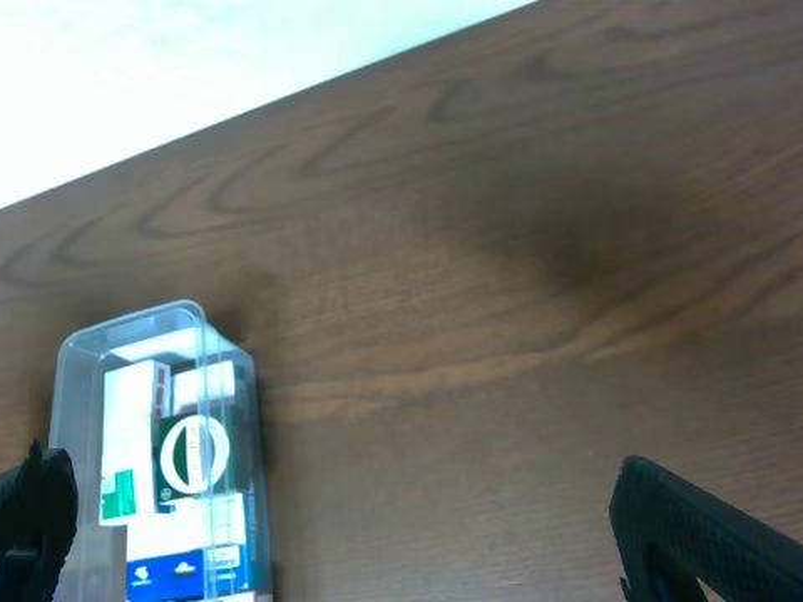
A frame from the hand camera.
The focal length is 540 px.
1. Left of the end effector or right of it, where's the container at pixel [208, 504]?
Left.
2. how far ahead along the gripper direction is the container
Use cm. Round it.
~23 centimeters.
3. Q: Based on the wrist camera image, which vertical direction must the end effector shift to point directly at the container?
Down.
